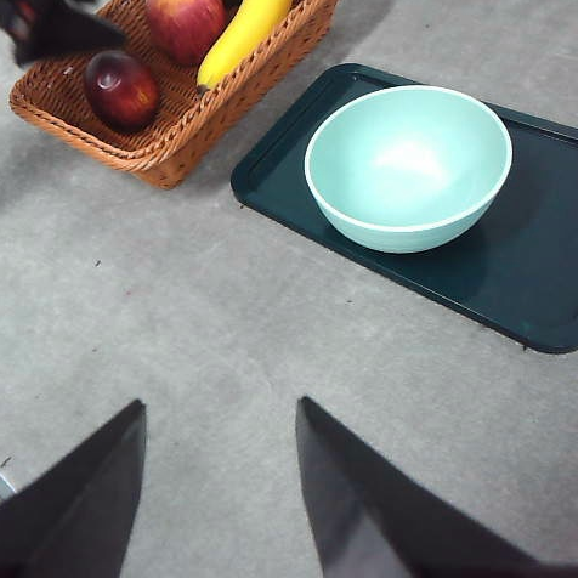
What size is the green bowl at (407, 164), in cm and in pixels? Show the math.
Real size ~ 11.9 cm
Opposite edges: (321, 210), (501, 121)
Apparent size = sqrt((501 - 321)**2 + (210 - 121)**2) = 201 px
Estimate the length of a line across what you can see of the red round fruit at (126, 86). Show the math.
Real size ~ 5.8 cm
Opposite edges: (90, 105), (151, 75)
Apparent size = sqrt((151 - 90)**2 + (105 - 75)**2) = 68 px
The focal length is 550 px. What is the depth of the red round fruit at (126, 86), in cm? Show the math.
Depth = focal length * real size / apparent size = 550 * 5.8 / 68 = 46.9 cm
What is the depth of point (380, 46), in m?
0.481
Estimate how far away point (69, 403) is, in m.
0.371
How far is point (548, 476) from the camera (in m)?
0.279
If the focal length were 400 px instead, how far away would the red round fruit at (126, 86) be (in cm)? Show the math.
Depth = focal length * real size / apparent size = 400 * 5.8 / 68 = 34.1 cm
